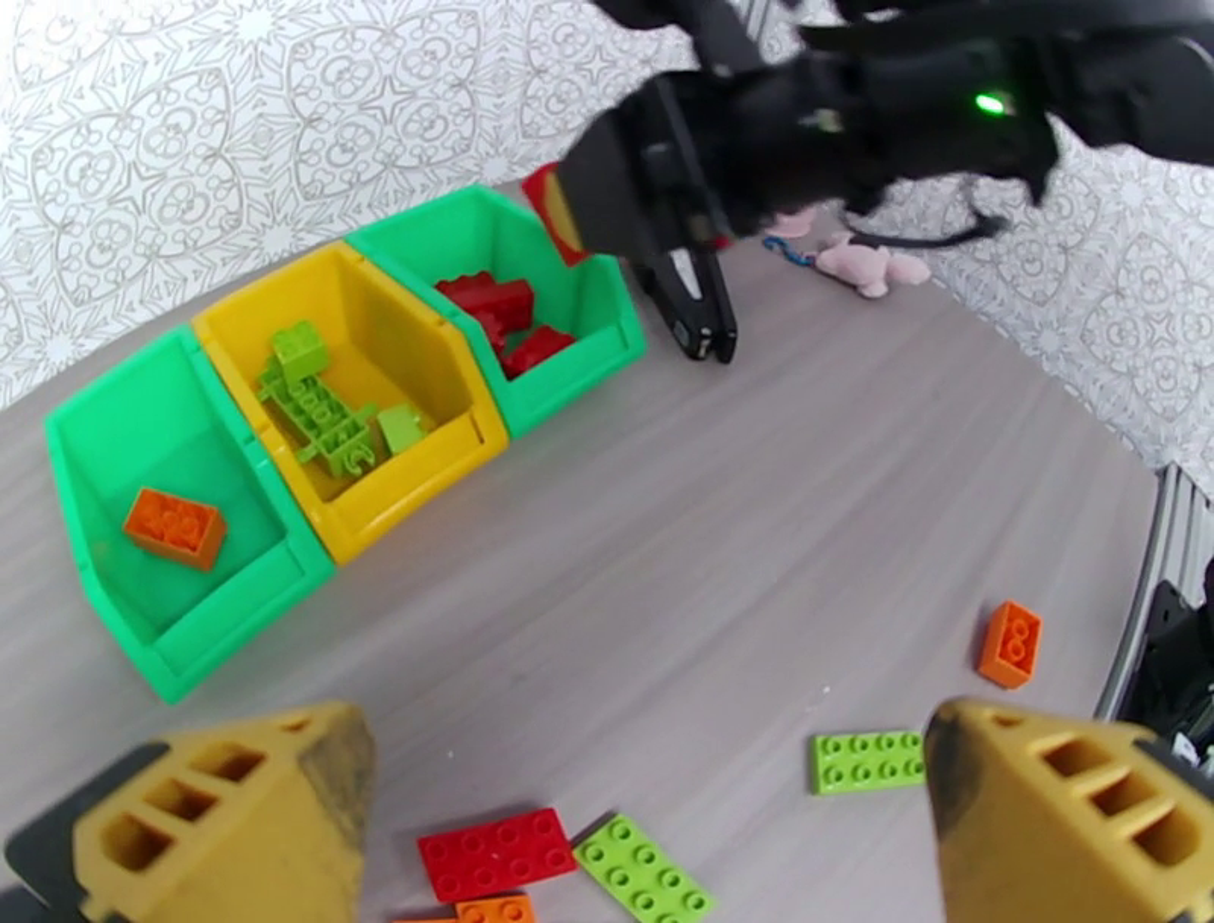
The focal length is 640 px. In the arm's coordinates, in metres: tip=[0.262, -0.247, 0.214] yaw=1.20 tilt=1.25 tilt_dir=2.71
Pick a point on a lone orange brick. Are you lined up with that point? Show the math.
Lone orange brick: at (175, 524)
Where the gripper would land, going straight down: (566, 854)
Error right in the image ≈ -0.234 m
Error up in the image ≈ 0.132 m
Image right, in the arm's axes = (cos(yaw), sin(yaw)) = (cos(1.20), sin(1.20)) = (0.362, 0.932)
Image up, in the arm's axes = (-sin(yaw), cos(yaw)) = (-0.932, 0.362)
Move = error right × image right + error up × image up = -0.234 × (0.362, 0.932) + 0.132 × (-0.932, 0.362) = (-0.208, -0.170) m
Target = tip + move = (0.262, -0.247) + (-0.208, -0.170) = (0.054, -0.417) m
Distance to move = √((-0.208)² + (-0.170)²) = 0.269 m
Lined up (within 0.02 m)? 0.269 ≥ 0.02, so no
